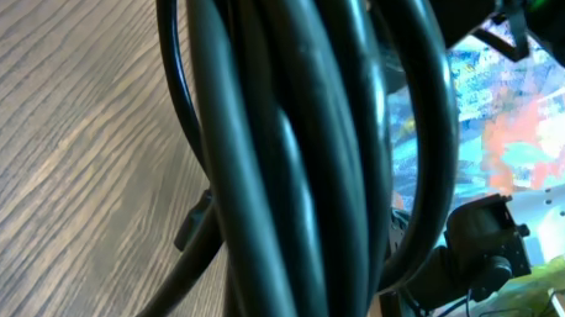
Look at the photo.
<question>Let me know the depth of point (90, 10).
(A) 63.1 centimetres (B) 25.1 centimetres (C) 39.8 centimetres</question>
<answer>C</answer>
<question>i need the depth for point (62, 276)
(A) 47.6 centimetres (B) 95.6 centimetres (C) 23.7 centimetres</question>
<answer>C</answer>
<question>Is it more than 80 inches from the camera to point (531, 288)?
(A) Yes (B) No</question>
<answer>B</answer>
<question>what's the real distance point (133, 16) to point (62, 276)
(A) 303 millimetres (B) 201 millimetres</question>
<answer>A</answer>
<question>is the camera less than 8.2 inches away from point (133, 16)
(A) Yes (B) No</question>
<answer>B</answer>
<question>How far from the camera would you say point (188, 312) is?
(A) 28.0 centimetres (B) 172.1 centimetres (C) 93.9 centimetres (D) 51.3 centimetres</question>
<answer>A</answer>
